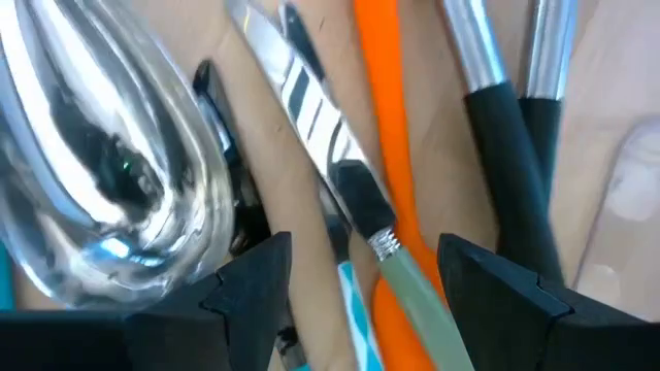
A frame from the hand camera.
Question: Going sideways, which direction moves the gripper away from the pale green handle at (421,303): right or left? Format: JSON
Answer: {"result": "left"}

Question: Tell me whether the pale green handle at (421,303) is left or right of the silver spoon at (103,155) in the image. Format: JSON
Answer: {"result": "right"}

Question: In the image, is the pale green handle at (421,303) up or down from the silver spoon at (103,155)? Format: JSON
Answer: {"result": "down"}

